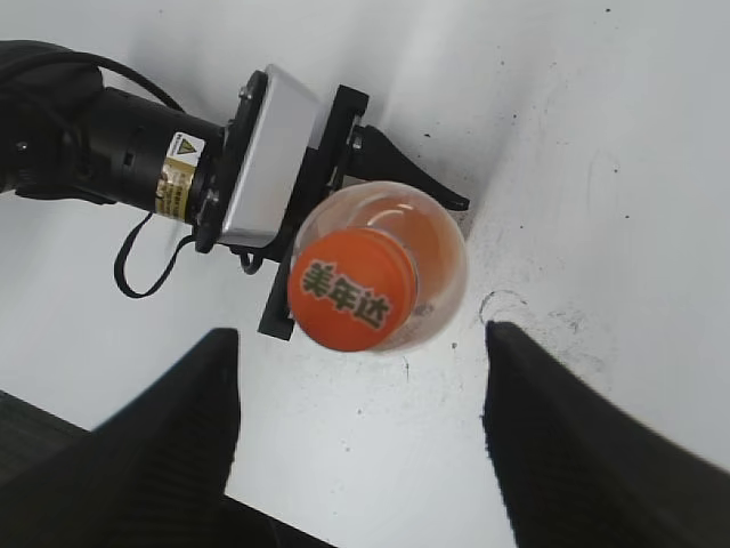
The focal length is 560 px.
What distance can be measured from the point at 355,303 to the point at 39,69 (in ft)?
0.701

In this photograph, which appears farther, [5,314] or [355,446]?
[5,314]

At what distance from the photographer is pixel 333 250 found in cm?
13.8

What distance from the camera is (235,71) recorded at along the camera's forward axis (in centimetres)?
37.5

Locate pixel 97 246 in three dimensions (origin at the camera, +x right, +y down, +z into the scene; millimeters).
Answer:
(-192, -5, 401)

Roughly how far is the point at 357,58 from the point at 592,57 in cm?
14.3

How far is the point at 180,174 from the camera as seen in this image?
276 mm

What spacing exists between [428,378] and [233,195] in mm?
204

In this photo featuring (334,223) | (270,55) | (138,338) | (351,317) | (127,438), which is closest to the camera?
(127,438)

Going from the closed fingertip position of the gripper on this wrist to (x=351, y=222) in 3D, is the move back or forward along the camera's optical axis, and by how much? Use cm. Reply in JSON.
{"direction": "forward", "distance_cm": 5.4}

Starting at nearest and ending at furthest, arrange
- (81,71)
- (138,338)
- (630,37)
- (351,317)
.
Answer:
(351,317) → (81,71) → (630,37) → (138,338)

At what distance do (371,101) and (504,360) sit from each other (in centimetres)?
28.6

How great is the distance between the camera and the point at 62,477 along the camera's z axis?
69 millimetres

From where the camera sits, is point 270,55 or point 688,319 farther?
point 270,55

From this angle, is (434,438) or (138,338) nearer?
(434,438)

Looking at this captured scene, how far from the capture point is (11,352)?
41.9cm

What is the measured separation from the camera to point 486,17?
0.346m

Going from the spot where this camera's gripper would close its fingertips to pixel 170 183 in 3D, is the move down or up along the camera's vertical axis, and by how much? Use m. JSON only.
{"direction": "up", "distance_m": 0.060}

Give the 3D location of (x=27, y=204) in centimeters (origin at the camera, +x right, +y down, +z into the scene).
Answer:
(-24.5, -3.5, 40.7)

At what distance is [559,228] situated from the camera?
349mm

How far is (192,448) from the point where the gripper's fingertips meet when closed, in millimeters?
41

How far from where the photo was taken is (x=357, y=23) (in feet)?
1.177

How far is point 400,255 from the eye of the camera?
13.9 centimetres

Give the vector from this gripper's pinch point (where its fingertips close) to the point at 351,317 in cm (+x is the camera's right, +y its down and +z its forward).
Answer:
(-0.3, -1.0, 1.5)

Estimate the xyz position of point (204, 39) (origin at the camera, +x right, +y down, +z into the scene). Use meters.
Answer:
(-0.109, -0.143, 0.377)

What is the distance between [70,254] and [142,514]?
0.384 m
